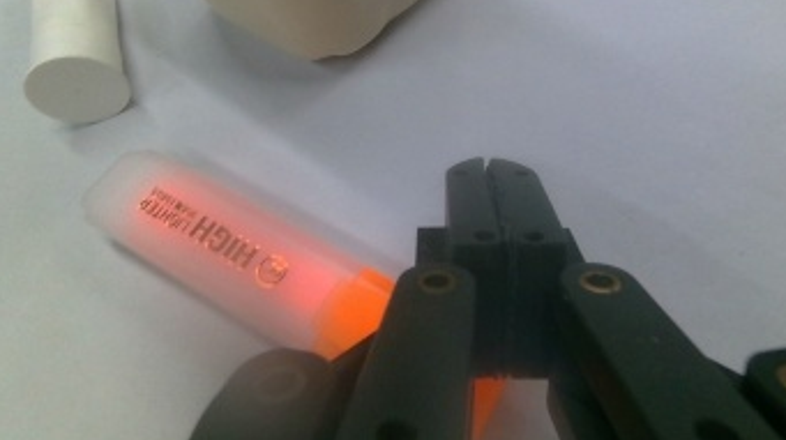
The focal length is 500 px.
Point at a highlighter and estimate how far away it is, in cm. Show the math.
Position in the image: (277, 279)
Opposite edges: (209, 299), (260, 208)
Apparent size = sqrt((260 - 209)^2 + (299 - 208)^2) = 104 px
True size ≈ 2.5 cm
Depth = focal length * true size / apparent size = 500 * 2.5 / 104 = 12.0 cm
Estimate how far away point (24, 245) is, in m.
0.143
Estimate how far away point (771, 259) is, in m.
0.121
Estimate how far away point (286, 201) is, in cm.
14.2
